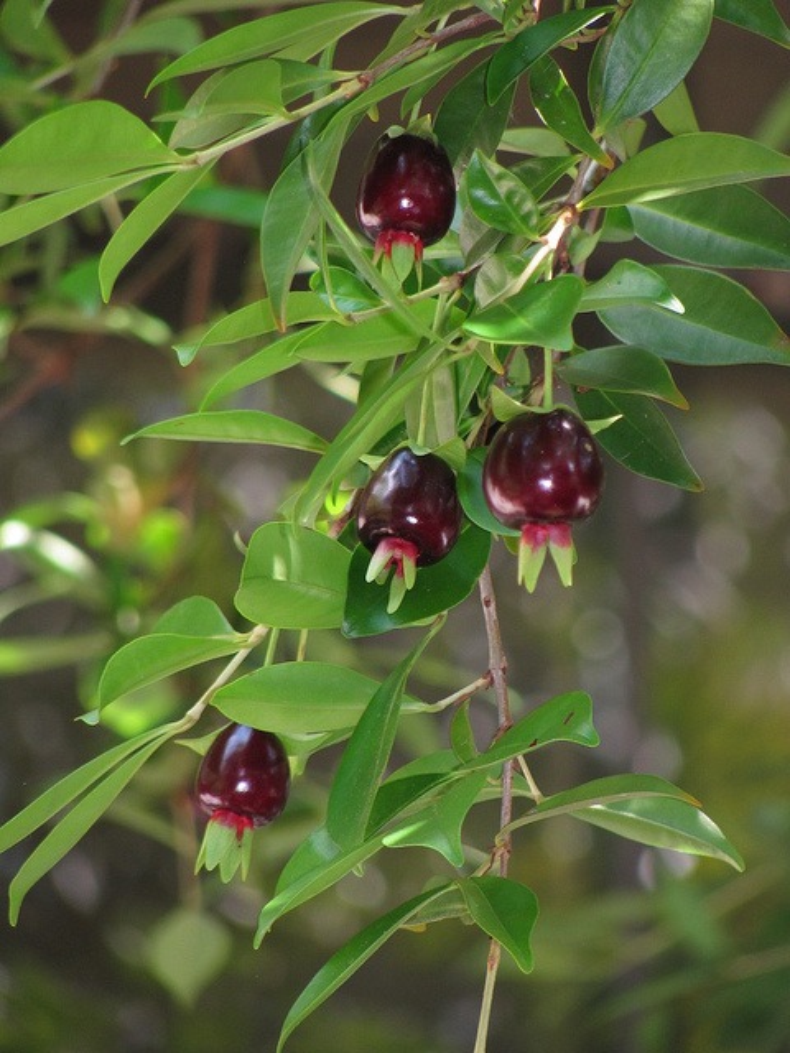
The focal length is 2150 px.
The camera sees the glossy green leaf at (369, 756) at a depth of 15 inches.
Between the green sepal on fruit at (226, 846) and the cherry of the rio grande fruit at (543, 486), the nearer to the camera turns out to be the cherry of the rio grande fruit.
Point (631, 60) has a depth from the camera of 16 inches.
The segment joining point (489, 129) and the green sepal on fruit at (226, 846) has a length of 6 inches.
Seen from the camera, point (440, 425) lies at a depth of 16 inches.
The distance between the lens and point (489, 129) is 16 inches.
The depth of point (741, 237) is 17 inches.
